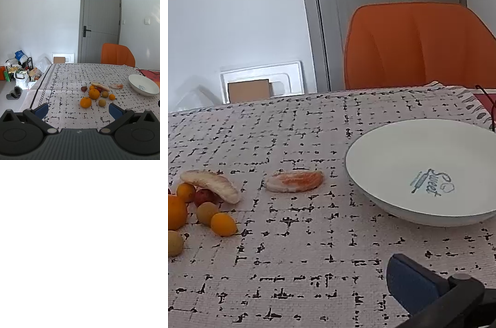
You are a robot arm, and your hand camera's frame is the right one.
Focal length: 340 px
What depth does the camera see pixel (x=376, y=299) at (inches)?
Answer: 10.1 in
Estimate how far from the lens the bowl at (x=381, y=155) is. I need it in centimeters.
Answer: 41.8 cm
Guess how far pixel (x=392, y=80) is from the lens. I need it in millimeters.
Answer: 886 mm
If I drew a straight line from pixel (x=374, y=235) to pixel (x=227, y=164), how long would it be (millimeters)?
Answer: 238 mm
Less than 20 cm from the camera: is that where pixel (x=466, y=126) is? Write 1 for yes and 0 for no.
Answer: 0
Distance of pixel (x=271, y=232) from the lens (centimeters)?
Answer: 33.7 cm
